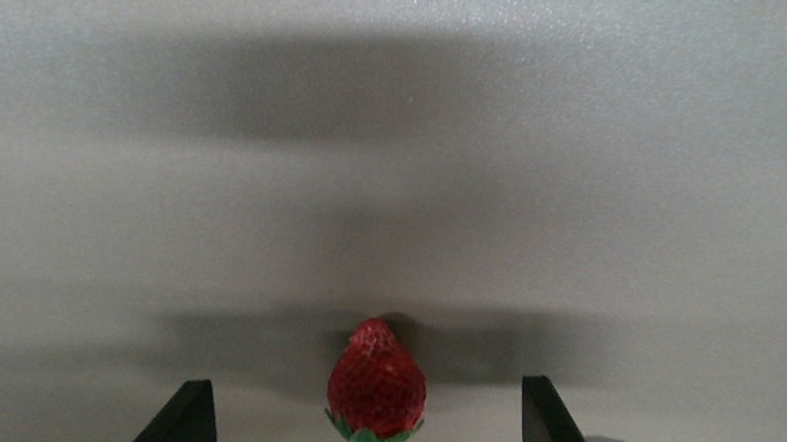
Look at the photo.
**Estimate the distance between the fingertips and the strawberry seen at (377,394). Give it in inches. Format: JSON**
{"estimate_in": 0.3}

